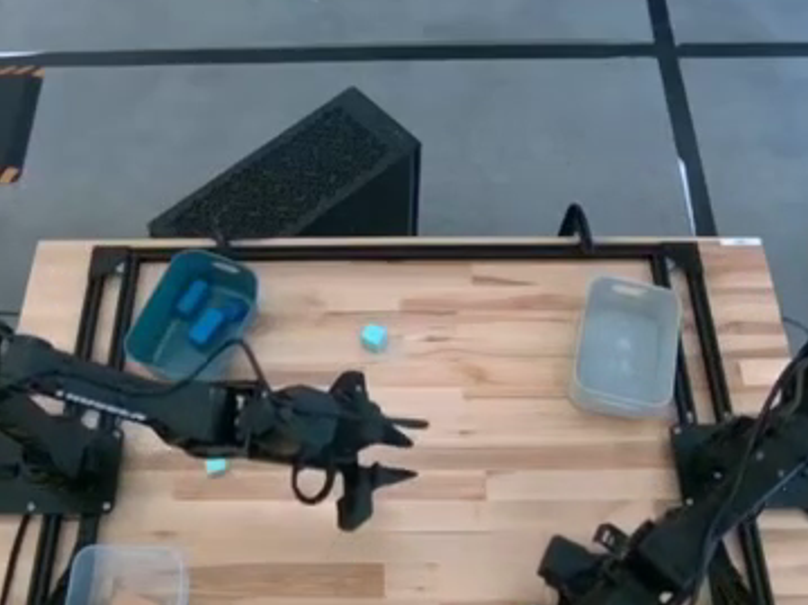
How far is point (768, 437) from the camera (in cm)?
66.1
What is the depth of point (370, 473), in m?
0.805
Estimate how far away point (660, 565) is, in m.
0.729
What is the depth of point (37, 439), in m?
0.838
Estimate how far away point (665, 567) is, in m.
0.727
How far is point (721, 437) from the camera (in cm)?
89.8
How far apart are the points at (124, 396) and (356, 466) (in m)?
0.259
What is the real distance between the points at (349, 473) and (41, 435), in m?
0.370
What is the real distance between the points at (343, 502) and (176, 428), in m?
0.197
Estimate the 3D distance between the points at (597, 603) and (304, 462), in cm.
34.7
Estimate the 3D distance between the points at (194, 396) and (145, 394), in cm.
4.9
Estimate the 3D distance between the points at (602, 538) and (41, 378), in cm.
67.9
